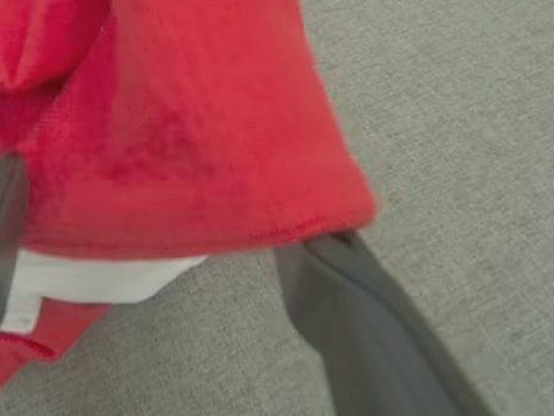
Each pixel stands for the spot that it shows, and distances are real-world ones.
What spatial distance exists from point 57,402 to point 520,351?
12.9 centimetres

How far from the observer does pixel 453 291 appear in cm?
19.2

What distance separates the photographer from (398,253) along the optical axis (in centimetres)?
19.6

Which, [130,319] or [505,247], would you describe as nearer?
[130,319]

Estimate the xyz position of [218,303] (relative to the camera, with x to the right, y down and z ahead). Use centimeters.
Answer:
(-1.7, 2.8, 17.7)

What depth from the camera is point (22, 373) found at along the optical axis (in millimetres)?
162

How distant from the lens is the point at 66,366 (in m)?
0.164

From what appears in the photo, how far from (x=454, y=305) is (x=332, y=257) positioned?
0.357 ft

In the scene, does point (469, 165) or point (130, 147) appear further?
point (469, 165)

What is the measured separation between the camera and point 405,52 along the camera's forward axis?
24.7cm

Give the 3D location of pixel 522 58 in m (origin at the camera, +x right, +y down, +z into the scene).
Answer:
(0.090, -0.057, 0.254)

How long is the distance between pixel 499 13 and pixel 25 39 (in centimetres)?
21.0

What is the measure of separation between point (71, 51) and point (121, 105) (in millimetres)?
23

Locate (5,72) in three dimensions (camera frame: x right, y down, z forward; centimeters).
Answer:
(-5.4, -2.8, 11.2)

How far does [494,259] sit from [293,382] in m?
0.074

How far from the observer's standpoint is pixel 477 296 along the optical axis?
0.193 m

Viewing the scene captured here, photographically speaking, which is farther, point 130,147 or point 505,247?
point 505,247

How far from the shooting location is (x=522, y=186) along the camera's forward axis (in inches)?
8.59

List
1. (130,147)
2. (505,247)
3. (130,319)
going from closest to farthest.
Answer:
1. (130,147)
2. (130,319)
3. (505,247)

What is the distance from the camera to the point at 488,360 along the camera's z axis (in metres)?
0.183

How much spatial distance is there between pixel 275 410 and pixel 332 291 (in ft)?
0.285

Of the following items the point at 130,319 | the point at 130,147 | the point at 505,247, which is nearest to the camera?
the point at 130,147

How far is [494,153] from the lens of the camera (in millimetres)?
224
